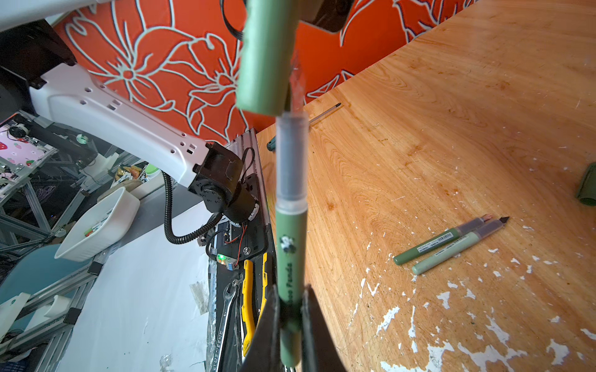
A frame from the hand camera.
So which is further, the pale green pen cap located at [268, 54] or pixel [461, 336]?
pixel [461, 336]
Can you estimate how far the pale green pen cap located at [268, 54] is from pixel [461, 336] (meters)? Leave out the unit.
0.290
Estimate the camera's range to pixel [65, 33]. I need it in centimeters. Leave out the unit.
45.5
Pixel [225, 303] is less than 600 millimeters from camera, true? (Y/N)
Y
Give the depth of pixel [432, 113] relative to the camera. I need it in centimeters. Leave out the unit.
38.9
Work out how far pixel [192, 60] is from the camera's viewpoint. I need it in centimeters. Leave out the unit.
53.7
